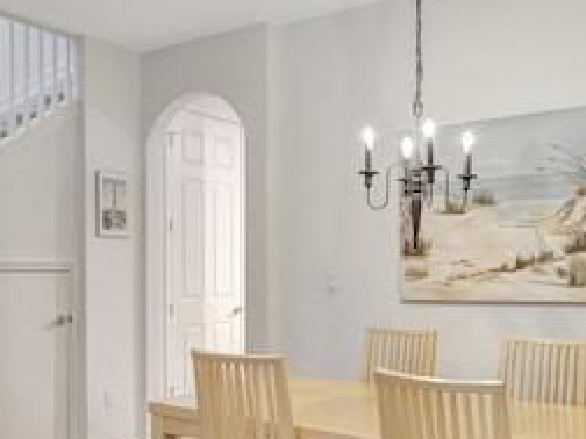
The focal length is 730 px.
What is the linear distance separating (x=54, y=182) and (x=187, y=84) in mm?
1044

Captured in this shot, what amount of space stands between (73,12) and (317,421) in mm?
2976

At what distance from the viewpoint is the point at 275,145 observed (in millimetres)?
4392

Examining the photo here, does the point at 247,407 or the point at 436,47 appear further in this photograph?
the point at 436,47

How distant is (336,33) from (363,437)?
8.81 feet

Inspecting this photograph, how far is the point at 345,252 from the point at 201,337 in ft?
5.65

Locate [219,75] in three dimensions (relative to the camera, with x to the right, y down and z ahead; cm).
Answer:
(-46, -88, 464)

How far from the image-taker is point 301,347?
424 centimetres

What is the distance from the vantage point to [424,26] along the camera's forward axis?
12.9 feet

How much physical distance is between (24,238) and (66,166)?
0.55 meters

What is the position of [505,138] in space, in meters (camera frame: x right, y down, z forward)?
(1.03, -0.39, 3.60)

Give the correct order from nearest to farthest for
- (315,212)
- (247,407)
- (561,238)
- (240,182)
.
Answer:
(247,407) < (561,238) < (315,212) < (240,182)

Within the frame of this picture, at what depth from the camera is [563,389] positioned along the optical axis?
287 cm

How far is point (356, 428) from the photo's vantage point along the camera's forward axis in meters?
2.30

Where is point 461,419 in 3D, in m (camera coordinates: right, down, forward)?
(0.43, 0.51, 1.81)

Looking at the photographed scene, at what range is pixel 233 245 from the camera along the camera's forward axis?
5.71 m

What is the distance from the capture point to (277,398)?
2.20 m

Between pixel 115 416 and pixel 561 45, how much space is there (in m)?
3.43

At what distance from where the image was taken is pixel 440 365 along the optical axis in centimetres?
373

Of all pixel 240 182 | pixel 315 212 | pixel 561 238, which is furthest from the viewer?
pixel 240 182

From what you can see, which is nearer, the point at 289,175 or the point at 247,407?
the point at 247,407

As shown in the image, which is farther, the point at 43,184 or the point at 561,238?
the point at 43,184

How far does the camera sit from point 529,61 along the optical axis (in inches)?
142
